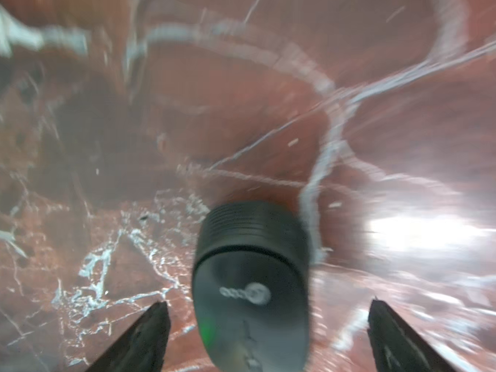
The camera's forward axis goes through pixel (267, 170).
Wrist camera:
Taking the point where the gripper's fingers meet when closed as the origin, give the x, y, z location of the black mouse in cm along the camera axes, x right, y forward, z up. (-0.7, 1.0, 1.8)
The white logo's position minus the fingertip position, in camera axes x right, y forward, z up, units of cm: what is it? (-0.5, 1.2, 0.1)
